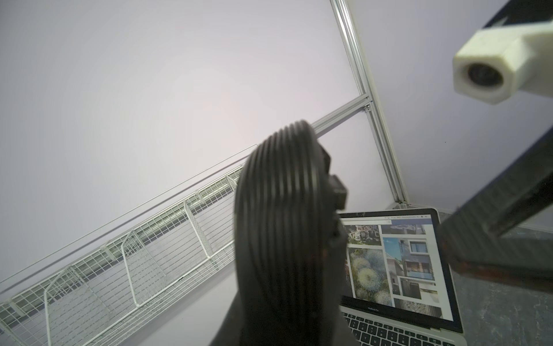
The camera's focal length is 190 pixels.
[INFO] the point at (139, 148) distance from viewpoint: 0.436 m
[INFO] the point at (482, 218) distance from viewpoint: 0.073 m
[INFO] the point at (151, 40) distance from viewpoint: 0.442 m
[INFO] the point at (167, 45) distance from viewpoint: 0.455 m
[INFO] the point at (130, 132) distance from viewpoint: 0.428 m
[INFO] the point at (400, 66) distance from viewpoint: 0.594 m
